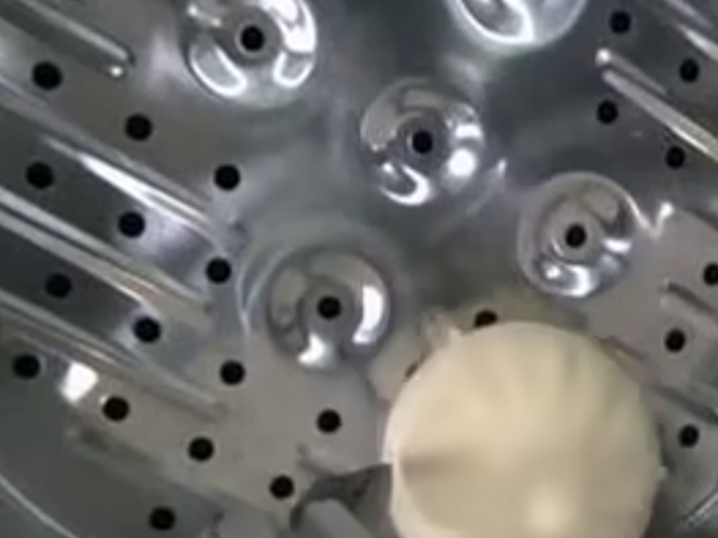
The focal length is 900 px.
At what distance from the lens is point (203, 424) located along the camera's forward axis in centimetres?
25.5

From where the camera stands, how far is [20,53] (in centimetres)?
23.8

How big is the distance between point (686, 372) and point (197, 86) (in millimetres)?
158

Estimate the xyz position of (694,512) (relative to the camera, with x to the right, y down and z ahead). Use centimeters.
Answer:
(10.5, 7.6, 26.5)

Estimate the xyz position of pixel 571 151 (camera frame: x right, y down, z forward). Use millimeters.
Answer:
(60, -33, 244)

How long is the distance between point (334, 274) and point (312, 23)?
0.217 ft

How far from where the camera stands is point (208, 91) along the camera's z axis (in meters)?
0.240

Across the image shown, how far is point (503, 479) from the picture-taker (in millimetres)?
241

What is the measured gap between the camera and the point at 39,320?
249 millimetres

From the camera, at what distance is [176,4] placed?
0.774 feet

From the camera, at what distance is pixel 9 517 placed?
0.249m

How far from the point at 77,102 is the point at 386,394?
110 mm

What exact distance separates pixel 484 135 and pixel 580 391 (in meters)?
0.074

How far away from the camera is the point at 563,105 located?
24.3 cm

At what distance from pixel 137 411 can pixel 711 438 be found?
0.165 metres

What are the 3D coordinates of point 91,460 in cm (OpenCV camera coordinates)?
(-7.0, 5.1, 25.6)

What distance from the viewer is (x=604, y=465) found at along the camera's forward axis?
8.58 inches

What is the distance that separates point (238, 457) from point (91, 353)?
0.048 meters
